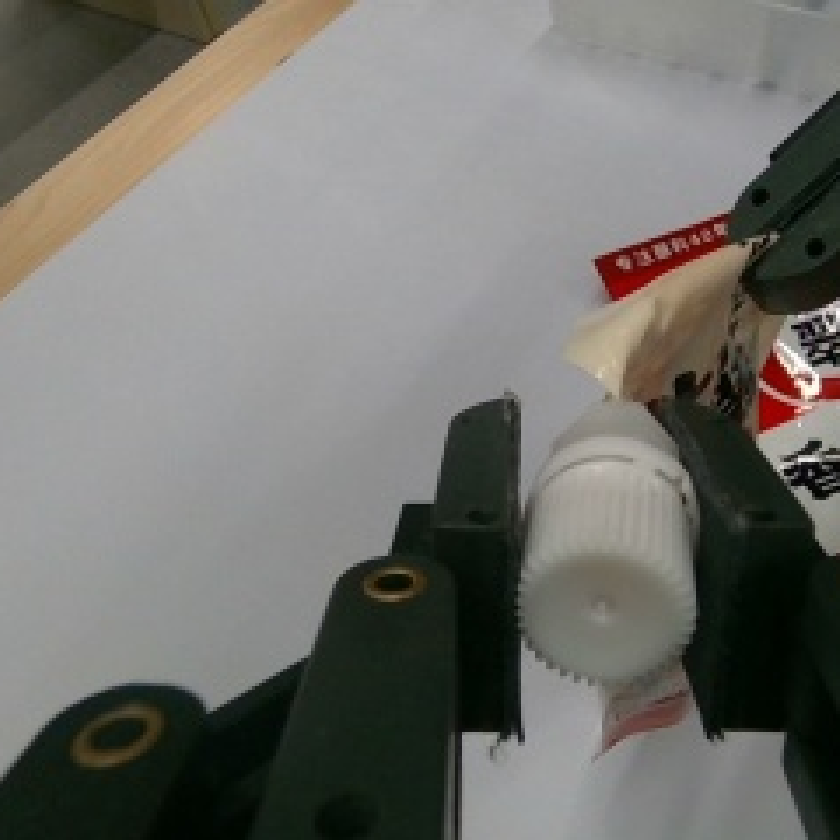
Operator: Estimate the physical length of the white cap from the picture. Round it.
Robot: The estimate for the length of the white cap is 4 cm.
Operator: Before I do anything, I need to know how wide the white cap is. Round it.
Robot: The real-world width of the white cap is close to 2 cm.
